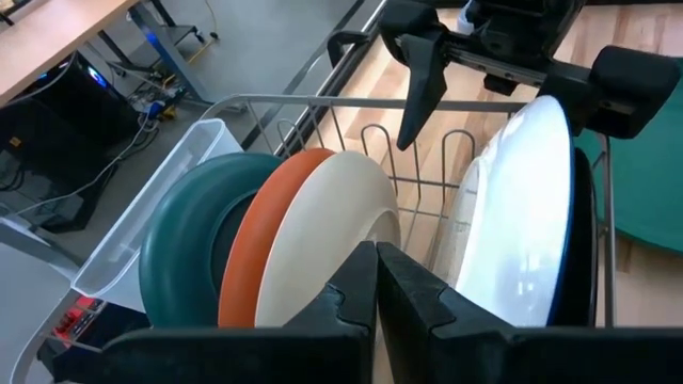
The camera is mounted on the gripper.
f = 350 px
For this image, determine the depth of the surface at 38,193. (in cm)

174.8 cm.

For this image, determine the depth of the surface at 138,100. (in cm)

238.4 cm.

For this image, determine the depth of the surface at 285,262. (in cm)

18.8 cm.

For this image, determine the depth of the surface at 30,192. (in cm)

172.9 cm.

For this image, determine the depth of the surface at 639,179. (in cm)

34.6 cm.

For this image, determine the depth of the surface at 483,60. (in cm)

24.4 cm.

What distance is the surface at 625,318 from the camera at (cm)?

28.7 cm.

